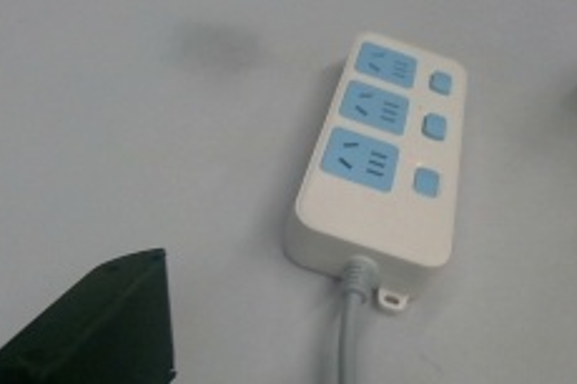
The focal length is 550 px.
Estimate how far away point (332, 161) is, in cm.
24.8
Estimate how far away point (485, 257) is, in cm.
27.5
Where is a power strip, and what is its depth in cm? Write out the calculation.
Position in the image: (375, 199)
Opposite edges: (317, 148), (454, 197)
Span in pixels = sqrt((454 - 317)^2 + (197 - 148)^2) = 145 px
True span: about 6.8 cm
Depth = focal length * true span / span in pixels = 550 * 6.8 / 145 = 25.8 cm
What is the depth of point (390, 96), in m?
0.289
